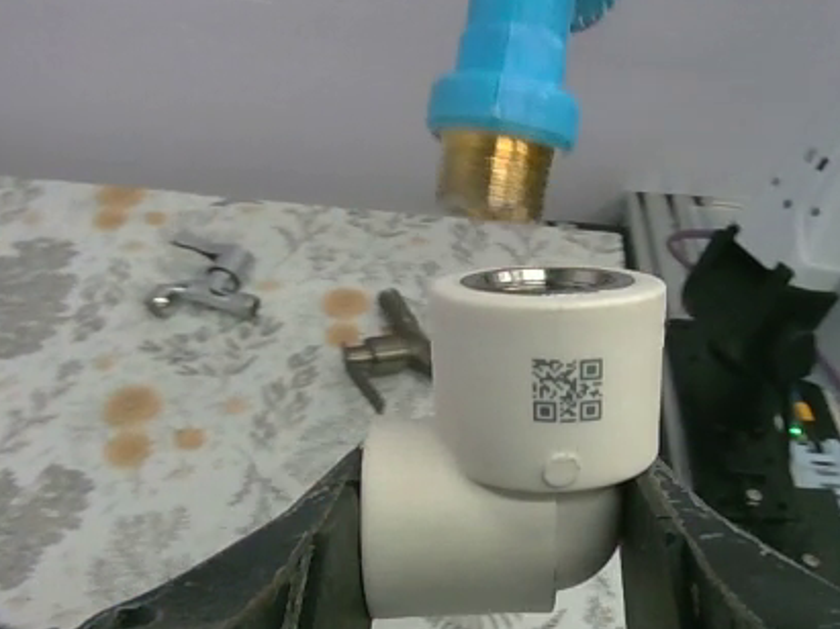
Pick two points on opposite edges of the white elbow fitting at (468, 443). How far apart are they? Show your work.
Actual size ≈ 4.6 cm
Opposite edges: (366, 443), (657, 443)
Size in the image = 657 - 366 = 291 px
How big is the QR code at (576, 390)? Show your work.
Actual size ≈ 1.0 cm
Opposite edges: (532, 390), (601, 390)
Size in the image = 601 - 532 = 69 px
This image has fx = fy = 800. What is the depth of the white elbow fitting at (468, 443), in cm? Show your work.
Distance from the camera = focal length × actual size / size in the image = 800 × 4.6 / 291 = 12.6 cm
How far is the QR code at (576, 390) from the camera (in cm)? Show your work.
Distance from the camera = focal length × actual size / size in the image = 800 × 1.0 / 69 = 11.6 cm
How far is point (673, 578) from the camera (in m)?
0.10
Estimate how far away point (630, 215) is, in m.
0.80
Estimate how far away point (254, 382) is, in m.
0.59
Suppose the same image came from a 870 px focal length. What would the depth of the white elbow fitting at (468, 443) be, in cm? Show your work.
Distance from the camera = focal length × actual size / size in the image = 870 × 4.6 / 291 = 13.8 cm
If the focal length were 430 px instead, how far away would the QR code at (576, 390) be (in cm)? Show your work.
Distance from the camera = focal length × actual size / size in the image = 430 × 1.0 / 69 = 6.2 cm
